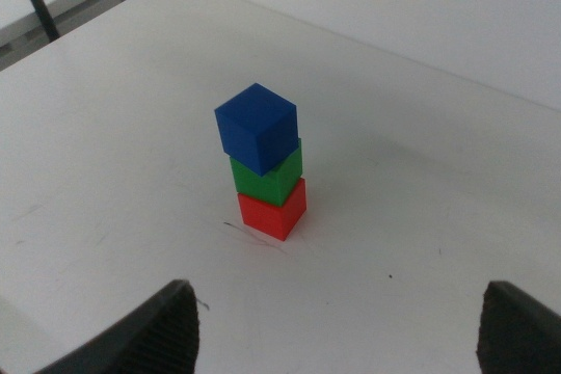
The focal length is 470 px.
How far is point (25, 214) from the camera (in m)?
0.521
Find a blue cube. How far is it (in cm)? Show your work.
Pixel: (257, 115)
Edge pixels: (225, 152), (293, 104)
Span in the image = √((293 − 225)² + (152 − 104)²) = 83 px
True span ≈ 7.5 cm
Distance = focal length × true span ÷ span in the image = 470 × 7.5 ÷ 83 = 42.5 cm
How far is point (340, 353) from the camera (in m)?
0.416
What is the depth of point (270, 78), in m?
0.659
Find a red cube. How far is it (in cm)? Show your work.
Pixel: (270, 218)
Edge pixels: (243, 221), (306, 205)
Span in the image = √((306 − 243)² + (221 − 205)²) = 65 px
True span ≈ 6.9 cm
Distance = focal length × true span ÷ span in the image = 470 × 6.9 ÷ 65 = 49.9 cm
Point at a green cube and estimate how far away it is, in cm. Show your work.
Pixel: (268, 187)
Edge pixels: (236, 186), (302, 169)
Span in the image = √((302 − 236)² + (186 − 169)²) = 68 px
True span ≈ 6.6 cm
Distance = focal length × true span ÷ span in the image = 470 × 6.6 ÷ 68 = 45.6 cm
